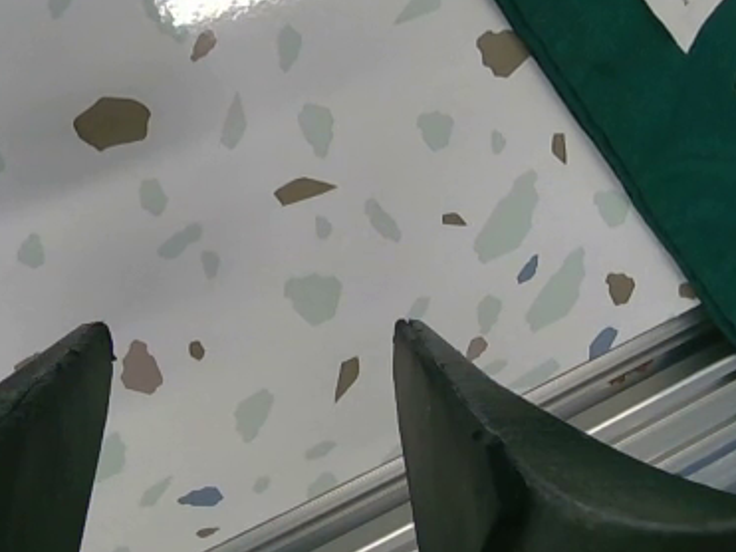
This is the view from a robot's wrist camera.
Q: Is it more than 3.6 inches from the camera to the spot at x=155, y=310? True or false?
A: True.
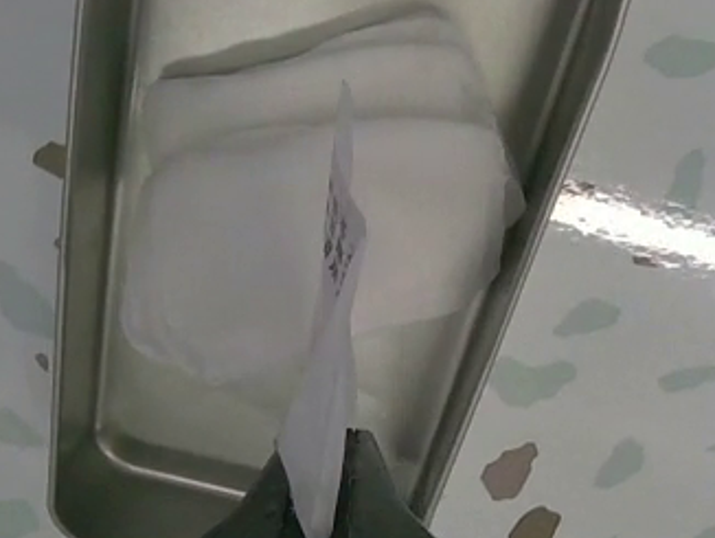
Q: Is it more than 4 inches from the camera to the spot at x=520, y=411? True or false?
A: True.
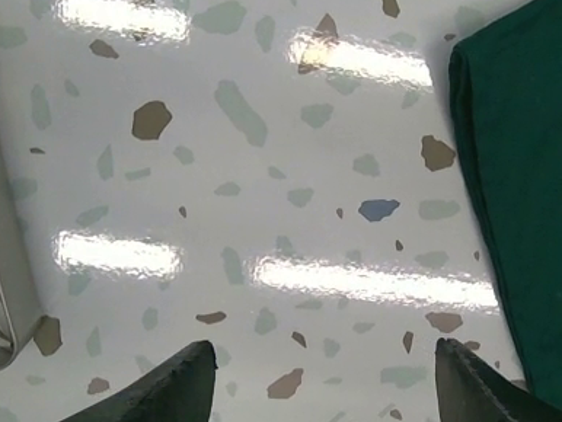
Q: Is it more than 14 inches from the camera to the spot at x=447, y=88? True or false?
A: False.
